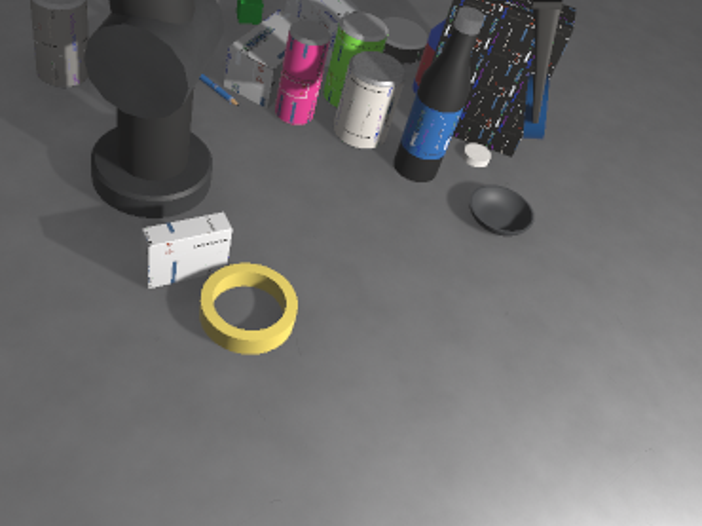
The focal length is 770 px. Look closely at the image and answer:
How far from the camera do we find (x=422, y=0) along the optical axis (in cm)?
132.6

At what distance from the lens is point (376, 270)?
88.6cm

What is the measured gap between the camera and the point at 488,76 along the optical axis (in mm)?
1005

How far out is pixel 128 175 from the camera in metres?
0.851

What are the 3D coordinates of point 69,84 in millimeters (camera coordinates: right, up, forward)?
(-364, 230, 972)

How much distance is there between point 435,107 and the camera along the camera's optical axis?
36.07 inches

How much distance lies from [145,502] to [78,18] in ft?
1.917

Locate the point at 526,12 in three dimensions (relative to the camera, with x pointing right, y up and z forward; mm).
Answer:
(214, 306, 937)

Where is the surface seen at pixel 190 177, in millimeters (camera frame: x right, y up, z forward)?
(-183, 97, 870)

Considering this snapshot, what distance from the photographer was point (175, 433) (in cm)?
70.0

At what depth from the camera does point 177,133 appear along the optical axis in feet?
2.690

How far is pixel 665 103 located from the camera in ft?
4.156

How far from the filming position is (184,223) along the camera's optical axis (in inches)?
30.67
